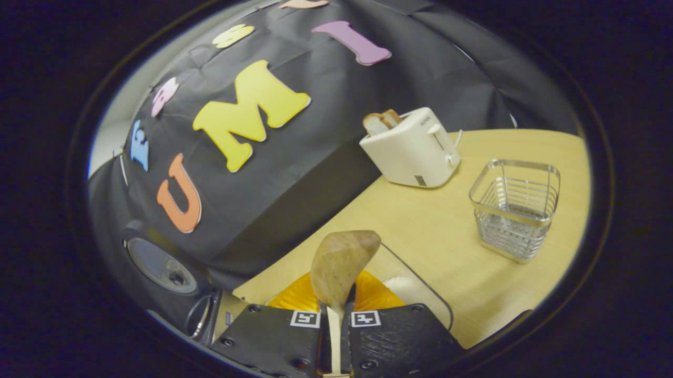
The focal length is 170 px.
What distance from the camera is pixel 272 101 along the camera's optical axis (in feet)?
1.33

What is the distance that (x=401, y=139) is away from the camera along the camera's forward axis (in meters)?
0.30

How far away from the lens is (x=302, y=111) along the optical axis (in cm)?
42.5

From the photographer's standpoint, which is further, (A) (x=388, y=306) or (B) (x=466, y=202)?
(B) (x=466, y=202)

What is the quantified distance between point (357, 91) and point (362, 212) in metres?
0.41

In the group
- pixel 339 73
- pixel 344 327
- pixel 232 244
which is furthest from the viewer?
pixel 232 244

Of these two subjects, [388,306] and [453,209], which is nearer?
[388,306]

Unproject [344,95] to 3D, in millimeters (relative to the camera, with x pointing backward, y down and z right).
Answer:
(-408, -357, 33)

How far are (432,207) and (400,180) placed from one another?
154 mm

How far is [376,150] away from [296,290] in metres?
0.40

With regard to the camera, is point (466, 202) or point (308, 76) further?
point (308, 76)

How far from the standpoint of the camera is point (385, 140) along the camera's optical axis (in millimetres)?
341

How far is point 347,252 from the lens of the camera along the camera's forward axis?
86 millimetres

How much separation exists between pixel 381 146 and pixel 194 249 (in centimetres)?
78.1

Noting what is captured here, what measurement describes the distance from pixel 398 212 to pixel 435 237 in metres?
0.13

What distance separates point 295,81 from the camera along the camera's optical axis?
0.38 meters

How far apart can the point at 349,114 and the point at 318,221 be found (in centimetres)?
39.4

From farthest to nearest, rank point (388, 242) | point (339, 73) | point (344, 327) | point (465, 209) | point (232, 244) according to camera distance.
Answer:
1. point (232, 244)
2. point (339, 73)
3. point (388, 242)
4. point (465, 209)
5. point (344, 327)

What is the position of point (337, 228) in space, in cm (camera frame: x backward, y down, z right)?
(-47.8, 7.5, 1.3)

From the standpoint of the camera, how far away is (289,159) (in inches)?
18.89

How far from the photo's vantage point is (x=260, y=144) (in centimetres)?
45.8

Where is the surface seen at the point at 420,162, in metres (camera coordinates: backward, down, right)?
(-0.305, -0.095, 0.173)

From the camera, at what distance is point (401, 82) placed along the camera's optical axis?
1.301 feet
